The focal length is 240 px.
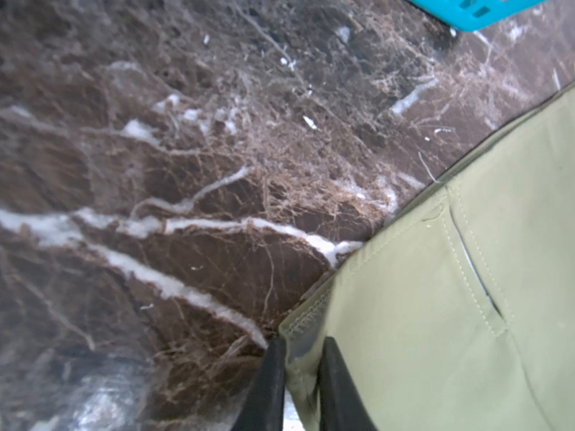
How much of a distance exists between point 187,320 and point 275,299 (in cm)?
3.4

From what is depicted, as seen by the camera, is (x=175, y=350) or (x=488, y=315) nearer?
(x=175, y=350)

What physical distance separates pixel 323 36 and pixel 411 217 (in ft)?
0.316

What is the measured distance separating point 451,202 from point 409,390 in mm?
94

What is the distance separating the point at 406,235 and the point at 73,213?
0.451 ft

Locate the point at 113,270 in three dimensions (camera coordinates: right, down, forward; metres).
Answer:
(-0.060, 0.018, 0.087)

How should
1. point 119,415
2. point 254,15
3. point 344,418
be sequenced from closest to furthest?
point 344,418 → point 119,415 → point 254,15

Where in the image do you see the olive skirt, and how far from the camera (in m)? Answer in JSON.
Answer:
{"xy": [519, 242], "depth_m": 0.141}

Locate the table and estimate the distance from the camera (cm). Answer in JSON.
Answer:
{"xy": [146, 186], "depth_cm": 9.2}

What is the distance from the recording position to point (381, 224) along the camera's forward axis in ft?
0.398

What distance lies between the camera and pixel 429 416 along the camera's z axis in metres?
0.113

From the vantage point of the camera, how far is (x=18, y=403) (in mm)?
78

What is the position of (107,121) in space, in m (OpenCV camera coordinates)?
(-0.064, -0.031, 0.090)

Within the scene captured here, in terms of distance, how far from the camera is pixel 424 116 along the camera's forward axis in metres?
0.135

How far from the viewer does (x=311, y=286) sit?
0.354 feet

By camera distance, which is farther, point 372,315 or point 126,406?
point 372,315

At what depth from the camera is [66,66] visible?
0.088 meters

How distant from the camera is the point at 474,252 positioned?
0.429ft

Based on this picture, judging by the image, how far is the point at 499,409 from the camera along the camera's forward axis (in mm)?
122
